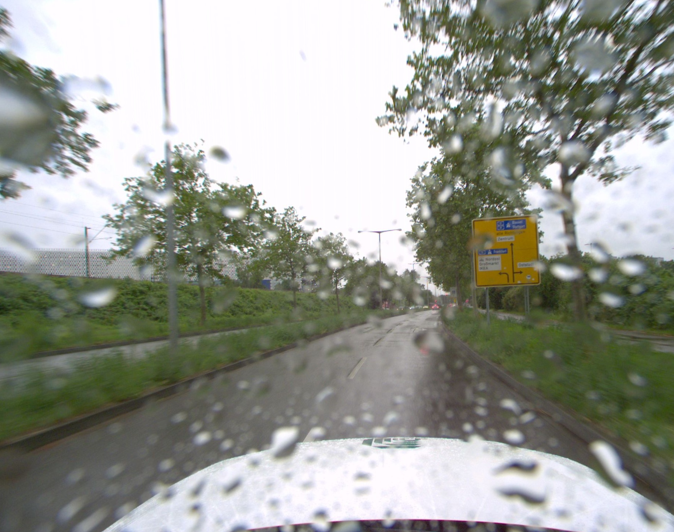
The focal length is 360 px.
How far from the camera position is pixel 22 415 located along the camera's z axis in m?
4.56

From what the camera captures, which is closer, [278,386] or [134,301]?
[278,386]

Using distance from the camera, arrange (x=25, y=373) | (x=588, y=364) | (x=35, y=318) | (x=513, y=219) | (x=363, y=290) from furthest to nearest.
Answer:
1. (x=363, y=290)
2. (x=35, y=318)
3. (x=513, y=219)
4. (x=25, y=373)
5. (x=588, y=364)

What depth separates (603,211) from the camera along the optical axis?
44.5 feet

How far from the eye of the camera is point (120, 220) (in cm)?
2445

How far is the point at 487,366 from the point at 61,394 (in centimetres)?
762

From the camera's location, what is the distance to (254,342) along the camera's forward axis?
34.7ft

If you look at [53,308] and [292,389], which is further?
[53,308]

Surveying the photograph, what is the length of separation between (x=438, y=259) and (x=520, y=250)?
12.0 feet

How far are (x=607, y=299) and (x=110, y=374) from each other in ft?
71.1

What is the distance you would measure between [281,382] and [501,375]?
4488 mm

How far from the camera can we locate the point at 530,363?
6344mm

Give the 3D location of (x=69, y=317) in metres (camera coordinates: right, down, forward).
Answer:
(-22.27, 4.55, 33.64)

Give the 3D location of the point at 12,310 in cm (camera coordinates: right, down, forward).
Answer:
(-2447, 360, 3108)

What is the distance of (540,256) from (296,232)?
27727 mm

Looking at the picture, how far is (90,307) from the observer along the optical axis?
120 feet

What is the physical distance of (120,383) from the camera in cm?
585

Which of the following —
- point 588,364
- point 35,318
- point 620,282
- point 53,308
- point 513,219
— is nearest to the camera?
point 588,364

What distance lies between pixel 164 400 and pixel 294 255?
107 ft

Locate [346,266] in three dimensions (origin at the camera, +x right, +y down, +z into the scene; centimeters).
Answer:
(173, 20, 5273)

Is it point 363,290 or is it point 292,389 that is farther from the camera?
point 363,290

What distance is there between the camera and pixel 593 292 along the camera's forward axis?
19421mm

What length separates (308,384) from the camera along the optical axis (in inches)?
266
